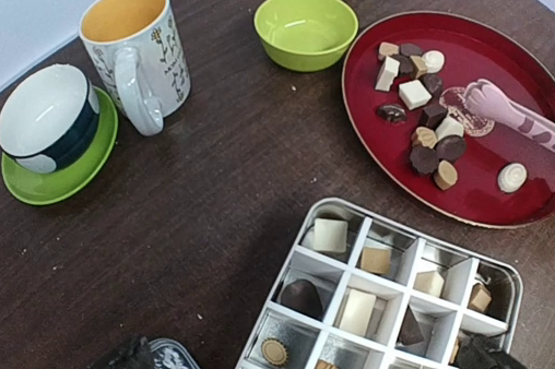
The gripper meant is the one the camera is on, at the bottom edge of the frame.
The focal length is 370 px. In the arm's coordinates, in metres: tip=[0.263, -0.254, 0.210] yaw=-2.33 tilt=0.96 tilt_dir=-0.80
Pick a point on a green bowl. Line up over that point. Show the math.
Green bowl: at (307, 27)
Going straight down, the gripper lands at: (293, 364)
Error right in the image ~ 0.010 m
Error up in the image ~ 0.364 m
Image right, in the arm's axes = (cos(yaw), sin(yaw)) = (cos(-2.33), sin(-2.33)) = (-0.688, -0.725)
Image up, in the arm's axes = (-sin(yaw), cos(yaw)) = (0.725, -0.688)
Move = error right * image right + error up * image up = 0.010 * (-0.688, -0.725) + 0.364 * (0.725, -0.688) = (0.257, -0.258) m
New position = tip + move = (0.263, -0.254) + (0.257, -0.258) = (0.520, -0.512) m
Length of the move = sqrt(0.257**2 + (-0.258)**2) = 0.364 m
Lined up to begin with (within 0.02 m)? 0.364 >= 0.02, so no
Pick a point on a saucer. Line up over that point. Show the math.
Saucer: at (35, 189)
Going straight down, the gripper lands at: (293, 364)
Error right in the image ~ -0.268 m
Error up in the image ~ 0.137 m
Image right, in the arm's axes = (cos(yaw), sin(yaw)) = (cos(-2.33), sin(-2.33)) = (-0.688, -0.725)
Image up, in the arm's axes = (-sin(yaw), cos(yaw)) = (0.725, -0.688)
Move = error right * image right + error up * image up = -0.268 * (-0.688, -0.725) + 0.137 * (0.725, -0.688) = (0.284, 0.100) m
New position = tip + move = (0.263, -0.254) + (0.284, 0.100) = (0.547, -0.154) m
Length of the move = sqrt(0.284**2 + 0.100**2) = 0.301 m
Lined up to begin with (within 0.02 m)? 0.301 >= 0.02, so no
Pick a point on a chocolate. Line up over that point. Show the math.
Chocolate: at (450, 149)
Going straight down, the gripper lands at: (293, 364)
Error right in the image ~ 0.151 m
Error up in the image ~ 0.192 m
Image right, in the arm's axes = (cos(yaw), sin(yaw)) = (cos(-2.33), sin(-2.33)) = (-0.688, -0.725)
Image up, in the arm's axes = (-sin(yaw), cos(yaw)) = (0.725, -0.688)
Move = error right * image right + error up * image up = 0.151 * (-0.688, -0.725) + 0.192 * (0.725, -0.688) = (0.035, -0.242) m
New position = tip + move = (0.263, -0.254) + (0.035, -0.242) = (0.298, -0.496) m
Length of the move = sqrt(0.035**2 + (-0.242)**2) = 0.245 m
Lined up to begin with (within 0.02 m)? 0.245 >= 0.02, so no
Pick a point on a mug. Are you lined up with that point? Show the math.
Mug: at (130, 38)
Going straight down, the gripper lands at: (293, 364)
Error right in the image ~ -0.140 m
Error up in the image ~ 0.224 m
Image right, in the arm's axes = (cos(yaw), sin(yaw)) = (cos(-2.33), sin(-2.33)) = (-0.688, -0.725)
Image up, in the arm's axes = (-sin(yaw), cos(yaw)) = (0.725, -0.688)
Move = error right * image right + error up * image up = -0.140 * (-0.688, -0.725) + 0.224 * (0.725, -0.688) = (0.259, -0.053) m
New position = tip + move = (0.263, -0.254) + (0.259, -0.053) = (0.522, -0.307) m
Length of the move = sqrt(0.259**2 + (-0.053)**2) = 0.264 m
Lined up (within 0.02 m)? 0.264 >= 0.02, so no
